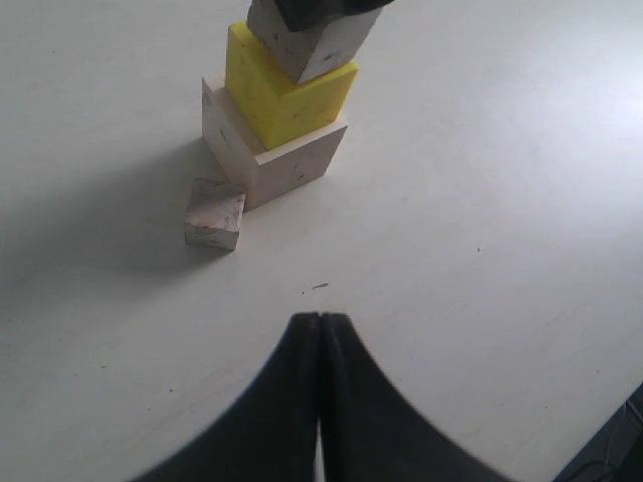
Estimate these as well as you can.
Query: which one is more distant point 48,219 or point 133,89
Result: point 133,89
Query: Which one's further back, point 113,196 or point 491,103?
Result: point 491,103
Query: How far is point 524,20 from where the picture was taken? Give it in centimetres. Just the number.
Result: 57.5
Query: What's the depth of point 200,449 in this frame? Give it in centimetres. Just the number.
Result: 6.5
